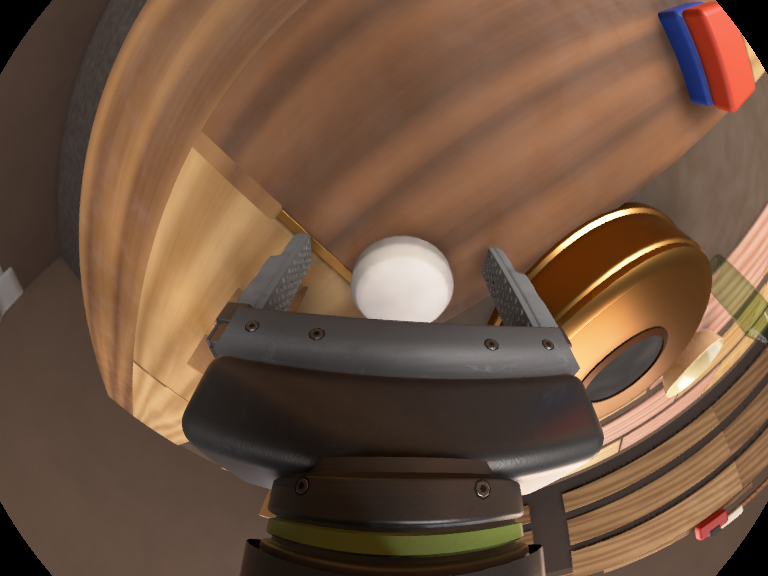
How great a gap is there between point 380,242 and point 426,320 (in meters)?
0.061

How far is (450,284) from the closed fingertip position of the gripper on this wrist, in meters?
0.039

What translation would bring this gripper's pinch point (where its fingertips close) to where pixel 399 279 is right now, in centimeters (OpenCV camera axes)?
(0.0, 1.6, -0.3)

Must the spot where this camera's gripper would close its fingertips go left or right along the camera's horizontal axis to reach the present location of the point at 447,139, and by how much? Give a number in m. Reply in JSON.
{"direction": "right", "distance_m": 0.026}

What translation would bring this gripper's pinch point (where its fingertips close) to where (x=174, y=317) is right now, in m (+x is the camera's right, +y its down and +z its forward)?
(-0.242, 0.054, 0.066)

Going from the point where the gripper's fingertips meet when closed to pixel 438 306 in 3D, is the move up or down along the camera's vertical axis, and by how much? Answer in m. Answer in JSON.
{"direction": "down", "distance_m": 0.034}

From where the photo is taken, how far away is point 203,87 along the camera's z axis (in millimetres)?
104

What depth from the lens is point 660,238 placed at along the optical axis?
102 millimetres

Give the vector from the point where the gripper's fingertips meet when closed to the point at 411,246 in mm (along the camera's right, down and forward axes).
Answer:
(7, -3, -6)

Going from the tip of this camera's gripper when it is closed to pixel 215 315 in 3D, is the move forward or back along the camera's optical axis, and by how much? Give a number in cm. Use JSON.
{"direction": "forward", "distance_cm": 5.7}

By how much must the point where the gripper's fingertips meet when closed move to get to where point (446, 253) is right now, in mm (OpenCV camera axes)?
(32, -1, 8)

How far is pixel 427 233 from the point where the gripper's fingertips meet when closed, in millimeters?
22

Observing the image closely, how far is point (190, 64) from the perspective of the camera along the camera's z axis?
0.303 feet

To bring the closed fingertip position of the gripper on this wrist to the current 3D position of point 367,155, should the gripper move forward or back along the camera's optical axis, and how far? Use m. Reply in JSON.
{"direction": "back", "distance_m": 0.026}

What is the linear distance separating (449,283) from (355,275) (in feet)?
0.197

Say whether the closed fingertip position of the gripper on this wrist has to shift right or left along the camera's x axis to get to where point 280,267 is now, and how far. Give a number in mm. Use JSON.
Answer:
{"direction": "left", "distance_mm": 60}

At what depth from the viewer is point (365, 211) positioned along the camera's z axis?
6.15 inches

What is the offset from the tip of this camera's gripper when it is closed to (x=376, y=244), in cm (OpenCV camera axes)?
(-1.4, -0.6, 0.3)

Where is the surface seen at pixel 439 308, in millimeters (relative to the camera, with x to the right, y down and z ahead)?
(37, 14, 172)

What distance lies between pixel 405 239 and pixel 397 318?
0.054 metres
